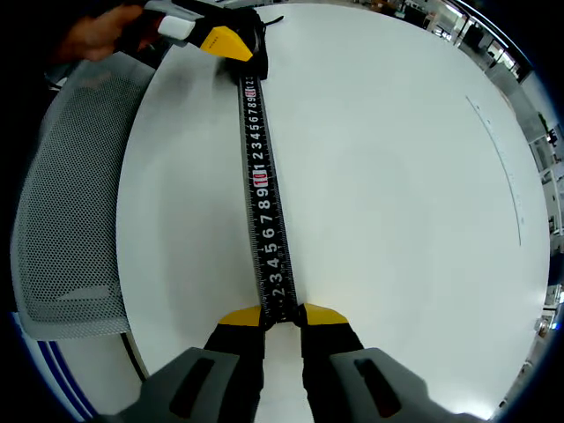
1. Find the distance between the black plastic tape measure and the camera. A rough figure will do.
12 cm
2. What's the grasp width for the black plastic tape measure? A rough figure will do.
2 cm
